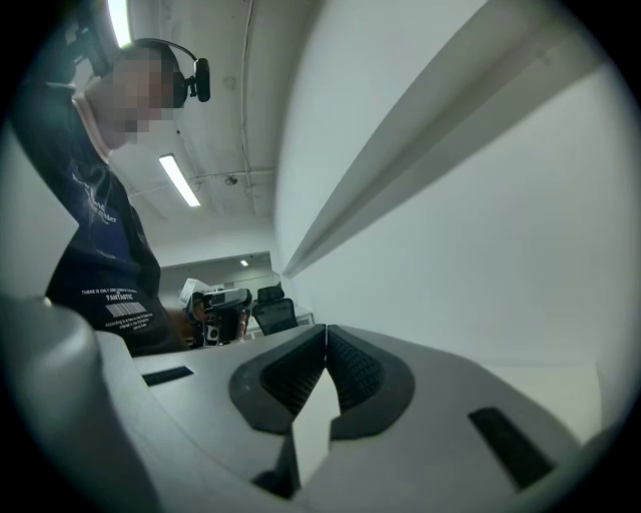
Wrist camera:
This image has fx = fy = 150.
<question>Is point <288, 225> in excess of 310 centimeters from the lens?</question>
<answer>No.</answer>
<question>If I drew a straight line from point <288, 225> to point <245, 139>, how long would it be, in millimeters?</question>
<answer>About 1409 millimeters.</answer>
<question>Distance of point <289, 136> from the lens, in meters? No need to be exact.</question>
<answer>About 1.19 meters.</answer>
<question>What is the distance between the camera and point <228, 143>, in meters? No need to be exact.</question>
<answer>About 1.76 meters.</answer>
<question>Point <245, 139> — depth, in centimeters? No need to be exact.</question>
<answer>About 163 centimeters.</answer>
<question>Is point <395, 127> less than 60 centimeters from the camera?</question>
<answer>Yes.</answer>
